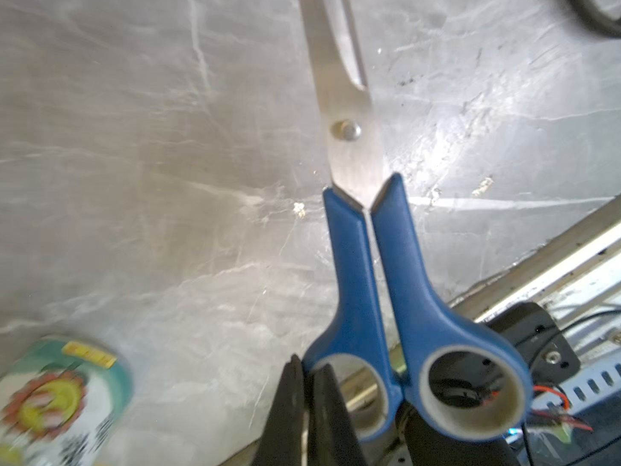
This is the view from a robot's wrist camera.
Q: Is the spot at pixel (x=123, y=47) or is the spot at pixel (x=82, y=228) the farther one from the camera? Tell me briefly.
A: The spot at pixel (x=82, y=228) is farther.
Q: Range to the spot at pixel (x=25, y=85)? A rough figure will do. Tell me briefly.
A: About 14 centimeters from the camera.
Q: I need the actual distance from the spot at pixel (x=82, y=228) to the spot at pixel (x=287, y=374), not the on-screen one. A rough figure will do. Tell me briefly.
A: About 16 centimeters.
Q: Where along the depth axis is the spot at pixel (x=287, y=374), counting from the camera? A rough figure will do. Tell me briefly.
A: Roughly 9 centimeters from the viewpoint.
